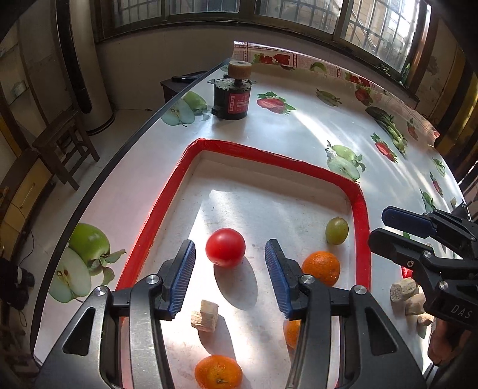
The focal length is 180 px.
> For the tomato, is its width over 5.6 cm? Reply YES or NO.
NO
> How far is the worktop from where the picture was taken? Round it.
28 cm
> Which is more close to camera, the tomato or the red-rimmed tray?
the tomato
